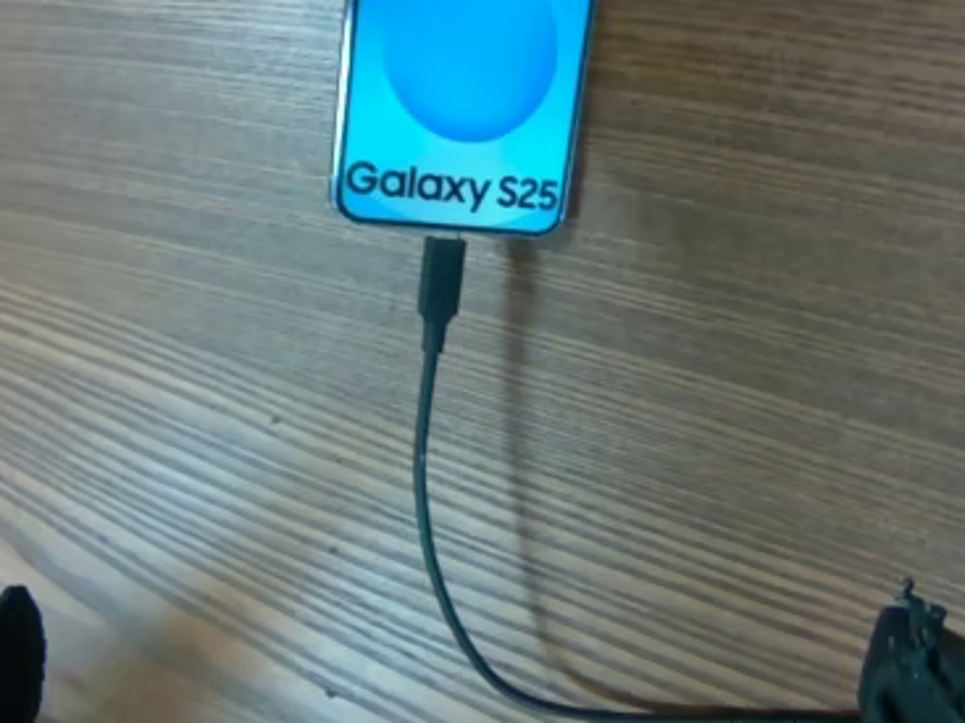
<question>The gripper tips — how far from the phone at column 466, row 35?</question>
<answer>About 200mm from the phone at column 466, row 35.</answer>
